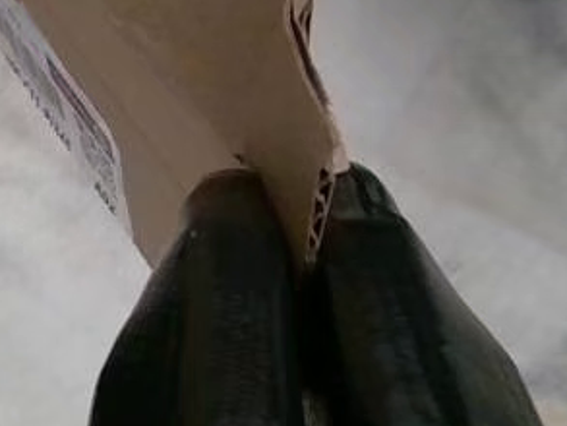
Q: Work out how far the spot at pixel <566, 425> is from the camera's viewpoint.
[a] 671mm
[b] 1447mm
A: a
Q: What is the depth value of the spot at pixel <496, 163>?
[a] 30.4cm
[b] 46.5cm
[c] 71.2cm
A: c
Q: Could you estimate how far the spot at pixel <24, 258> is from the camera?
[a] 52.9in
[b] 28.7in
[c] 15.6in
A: b
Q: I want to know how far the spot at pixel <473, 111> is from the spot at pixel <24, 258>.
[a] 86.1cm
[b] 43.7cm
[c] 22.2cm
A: b
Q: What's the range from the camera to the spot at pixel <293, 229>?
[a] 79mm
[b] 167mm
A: a
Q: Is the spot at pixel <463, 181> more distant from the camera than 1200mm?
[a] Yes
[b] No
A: b
